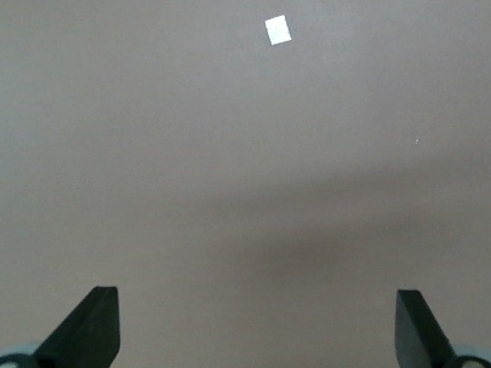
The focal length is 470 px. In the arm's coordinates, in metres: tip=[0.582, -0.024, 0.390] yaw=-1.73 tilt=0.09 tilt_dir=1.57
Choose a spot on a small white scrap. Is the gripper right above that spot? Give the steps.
Small white scrap: at (278, 30)
Spot straight below the gripper: (309, 138)
Gap right in the image ≈ -0.036 m
Gap up in the image ≈ 0.129 m
Image right, in the arm's axes = (cos(yaw), sin(yaw)) = (cos(-1.73), sin(-1.73)) = (-0.159, -0.987)
Image up, in the arm's axes = (-sin(yaw), cos(yaw)) = (0.987, -0.159)
Move = gap right × image right + gap up × image up = -0.036 × (-0.159, -0.987) + 0.129 × (0.987, -0.159) = (0.133, 0.015) m
Goal = tip + move = (0.582, -0.024) + (0.133, 0.015) = (0.715, -0.009) m
Distance to move = √(0.133² + 0.015²) = 0.134 m
Lined up (within 0.02 m)? 0.134 ≥ 0.02, so no
